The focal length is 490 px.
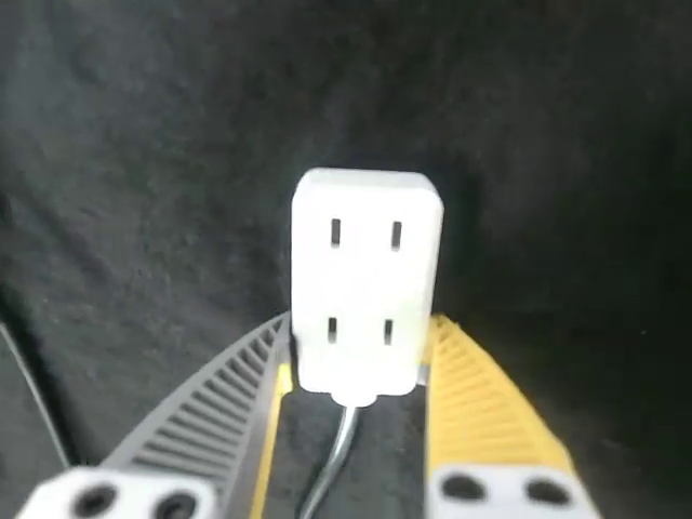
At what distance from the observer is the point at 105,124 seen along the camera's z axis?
162 millimetres

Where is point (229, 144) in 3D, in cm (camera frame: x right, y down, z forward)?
(-3.6, -3.7, 15.3)

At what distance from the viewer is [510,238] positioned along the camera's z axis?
14.1 cm

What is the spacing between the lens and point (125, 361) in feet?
0.601

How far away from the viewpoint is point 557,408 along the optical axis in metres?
0.153

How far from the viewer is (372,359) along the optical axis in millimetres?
131

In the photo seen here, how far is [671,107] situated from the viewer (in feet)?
0.403

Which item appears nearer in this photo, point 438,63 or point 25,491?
point 438,63

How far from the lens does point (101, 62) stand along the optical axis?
0.515ft

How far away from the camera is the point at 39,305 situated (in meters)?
0.187

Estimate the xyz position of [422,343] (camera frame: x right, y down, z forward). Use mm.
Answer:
(20, 21, 128)

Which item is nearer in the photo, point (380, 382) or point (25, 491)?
point (380, 382)

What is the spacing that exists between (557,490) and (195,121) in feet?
0.451

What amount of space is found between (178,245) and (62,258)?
4.8 cm

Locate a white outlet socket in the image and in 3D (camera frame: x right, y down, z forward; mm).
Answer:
[366, 261], at (5, 0, 120)

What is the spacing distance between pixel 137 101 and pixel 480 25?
10.6 cm

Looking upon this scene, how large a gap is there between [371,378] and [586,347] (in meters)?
0.067
